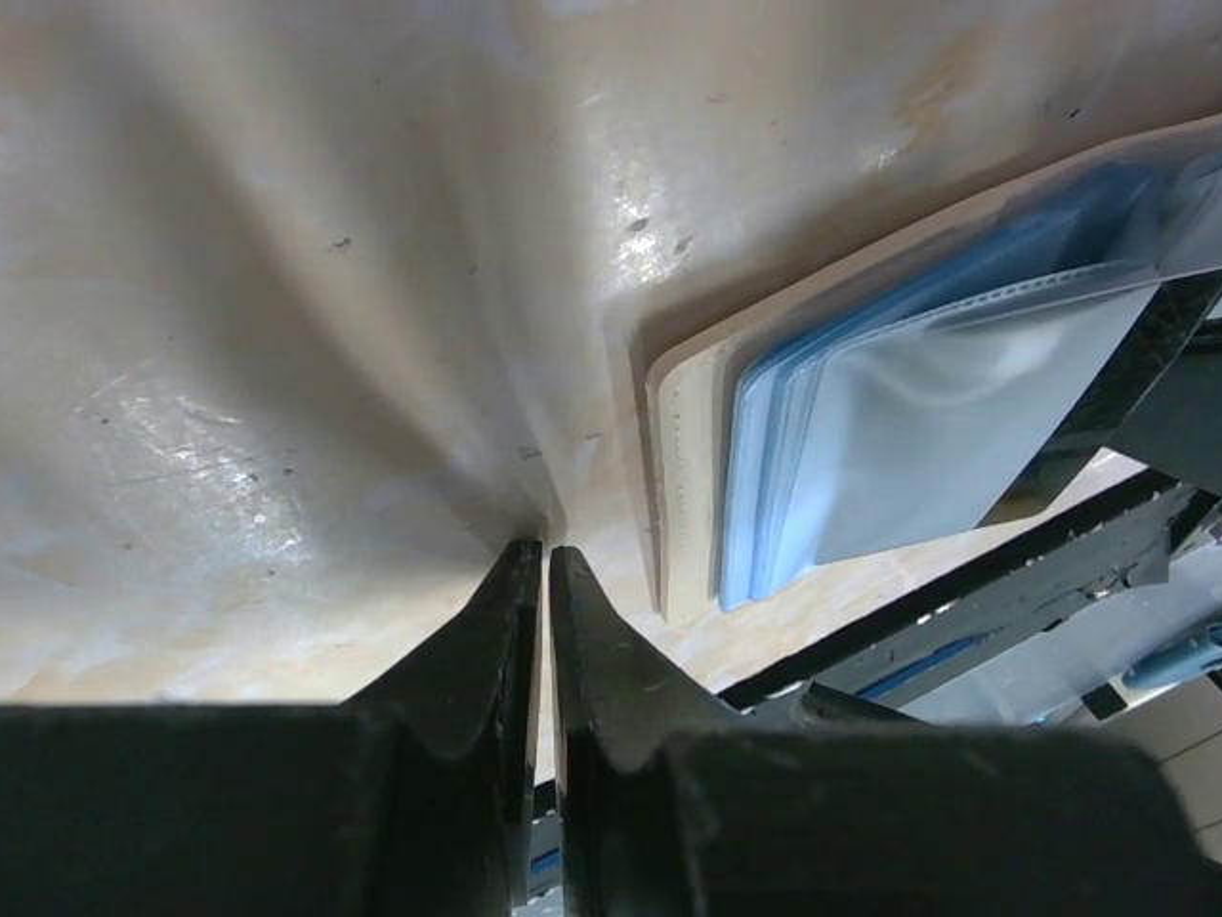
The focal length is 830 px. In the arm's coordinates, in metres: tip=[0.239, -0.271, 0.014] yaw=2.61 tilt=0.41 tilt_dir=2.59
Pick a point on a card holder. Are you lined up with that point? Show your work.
Card holder: at (682, 459)
Where the gripper would land: (534, 553)
Offset right in the image: about 0.024 m
Offset up in the image: about 0.022 m
Image right, in the arm's axes = (cos(yaw), sin(yaw)) = (cos(2.61), sin(2.61)) = (-0.862, 0.507)
Image up, in the arm's axes = (-sin(yaw), cos(yaw)) = (-0.507, -0.862)
Move = offset right * image right + offset up * image up = 0.024 * (-0.862, 0.507) + 0.022 * (-0.507, -0.862) = (-0.032, -0.007) m
Goal = tip + move = (0.239, -0.271) + (-0.032, -0.007) = (0.207, -0.278) m
Distance to move = sqrt((-0.032)^2 + (-0.007)^2) = 0.033 m
Lined up (within 0.02 m)? 0.033 >= 0.02, so no
